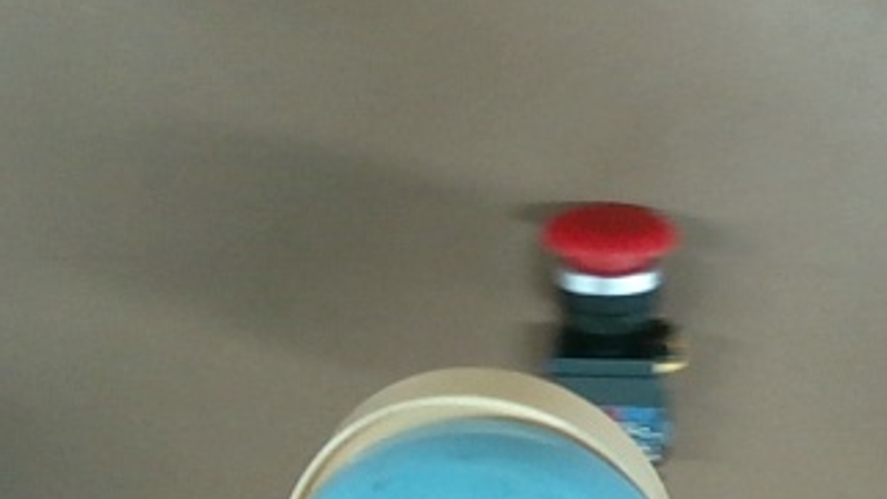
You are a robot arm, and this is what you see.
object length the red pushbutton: 0.038 m
